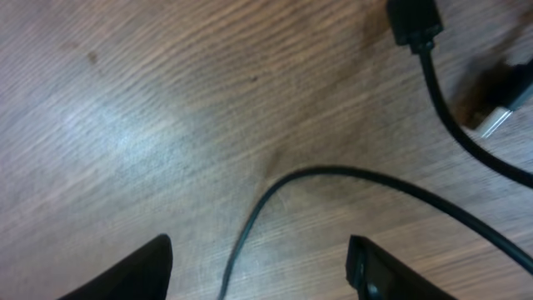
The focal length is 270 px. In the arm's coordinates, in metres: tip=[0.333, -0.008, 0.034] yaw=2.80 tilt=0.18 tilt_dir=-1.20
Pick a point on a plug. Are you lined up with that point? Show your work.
Plug: at (413, 13)
Where the gripper would land: (275, 191)
Offset right in the picture ≈ 0.051 m
Offset up in the picture ≈ 0.081 m
Picture right, in the arm's axes = (cos(yaw), sin(yaw)) = (cos(2.80), sin(2.80)) = (-0.942, 0.335)
Picture up, in the arm's axes = (-sin(yaw), cos(yaw)) = (-0.335, -0.942)
Move = offset right × picture right + offset up × picture up = 0.051 × (-0.942, 0.335) + 0.081 × (-0.335, -0.942) = (-0.075, -0.059) m
Goal = tip + move = (0.333, -0.008) + (-0.075, -0.059) = (0.258, -0.067) m
Distance to move = √((-0.075)² + (-0.059)²) = 0.095 m
Lined up (within 0.02 m)? 0.095 ≥ 0.02, so no
